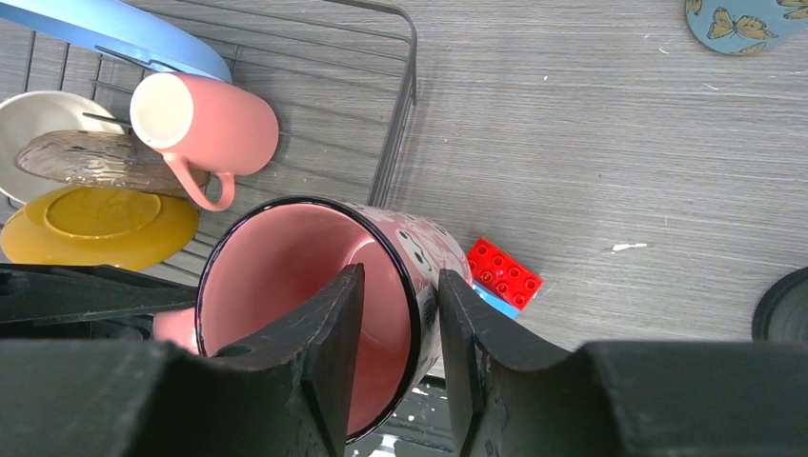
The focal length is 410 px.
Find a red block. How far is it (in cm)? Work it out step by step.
Position in the image: (506, 278)
Endpoints: (470, 252), (532, 297)
Apparent size = √((532 − 470)² + (297 − 252)²) = 77 px
Actual size ≈ 6.3 cm
Distance = focal length × actual size / apparent size = 410 × 6.3 / 77 = 33.5 cm
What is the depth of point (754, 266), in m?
0.33
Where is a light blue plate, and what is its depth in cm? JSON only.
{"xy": [105, 26], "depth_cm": 26.9}
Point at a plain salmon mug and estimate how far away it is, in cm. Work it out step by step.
Position in the image: (203, 121)
Endpoints: (153, 74), (251, 172)
Apparent size = √((251 − 153)² + (172 − 74)²) = 139 px
Actual size ≈ 11.4 cm
Distance = focal length × actual size / apparent size = 410 × 11.4 / 139 = 33.6 cm
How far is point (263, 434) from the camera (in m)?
0.06
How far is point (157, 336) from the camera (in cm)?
16.6
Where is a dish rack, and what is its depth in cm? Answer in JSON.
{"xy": [321, 56], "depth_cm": 41.4}
